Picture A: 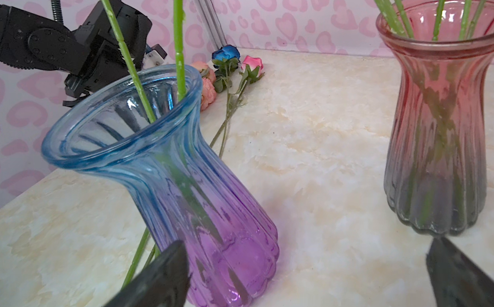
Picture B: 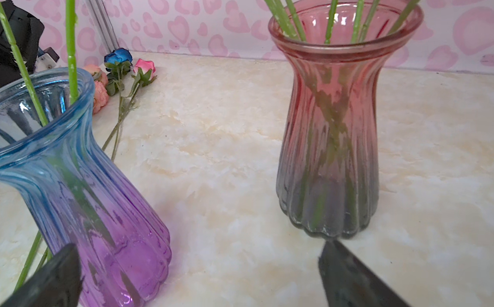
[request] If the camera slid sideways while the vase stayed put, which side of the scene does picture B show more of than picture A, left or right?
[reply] Right.
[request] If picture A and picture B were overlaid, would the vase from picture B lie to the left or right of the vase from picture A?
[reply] Left.
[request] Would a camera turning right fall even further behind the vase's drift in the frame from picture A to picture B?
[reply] Yes.
